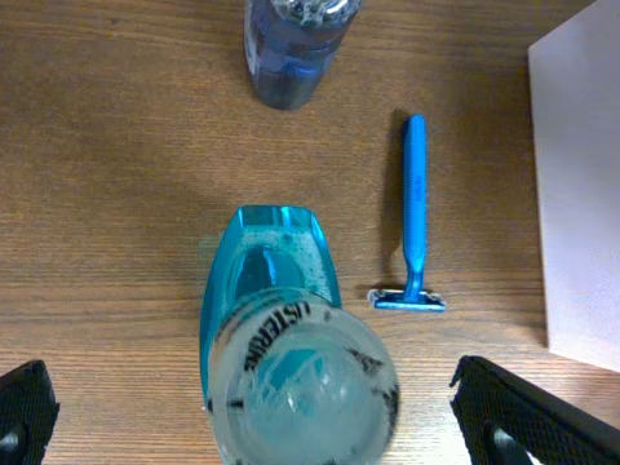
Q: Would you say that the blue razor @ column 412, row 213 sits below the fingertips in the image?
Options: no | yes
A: no
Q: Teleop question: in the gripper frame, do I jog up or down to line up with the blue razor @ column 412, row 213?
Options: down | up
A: down
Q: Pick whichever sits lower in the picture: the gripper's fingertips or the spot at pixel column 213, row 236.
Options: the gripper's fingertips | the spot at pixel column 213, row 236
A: the gripper's fingertips
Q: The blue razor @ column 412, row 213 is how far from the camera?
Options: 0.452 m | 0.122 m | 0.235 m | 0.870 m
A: 0.235 m
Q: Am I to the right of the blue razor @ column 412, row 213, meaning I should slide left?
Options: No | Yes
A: No
